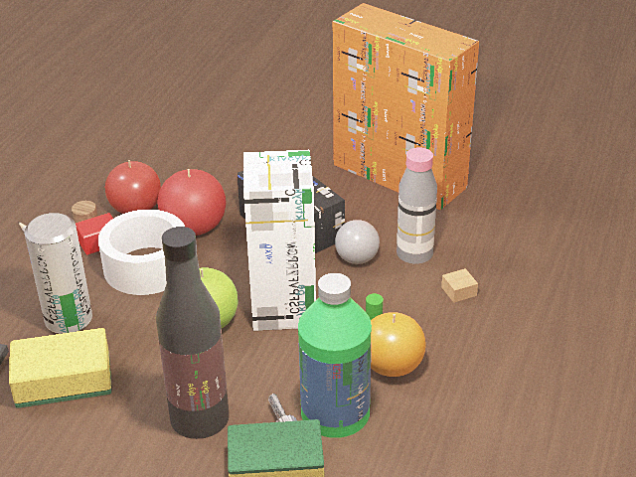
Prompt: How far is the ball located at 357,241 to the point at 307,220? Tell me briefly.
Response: Around 15.7 centimeters, point to point.

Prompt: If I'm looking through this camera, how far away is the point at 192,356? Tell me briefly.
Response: 101.9 centimeters from the camera.

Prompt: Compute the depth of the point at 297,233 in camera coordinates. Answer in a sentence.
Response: It's 113.2 centimeters away.

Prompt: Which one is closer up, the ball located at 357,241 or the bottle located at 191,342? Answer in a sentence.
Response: The bottle is closer to the camera.

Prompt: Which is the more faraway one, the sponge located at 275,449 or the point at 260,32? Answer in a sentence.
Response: The point at 260,32 is the farther one.

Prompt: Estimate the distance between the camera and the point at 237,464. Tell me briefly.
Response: 101.7 centimeters.

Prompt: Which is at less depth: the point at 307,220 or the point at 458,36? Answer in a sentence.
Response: The point at 307,220 is closest.

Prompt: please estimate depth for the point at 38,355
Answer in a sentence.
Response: I'd say 113.0 centimeters.

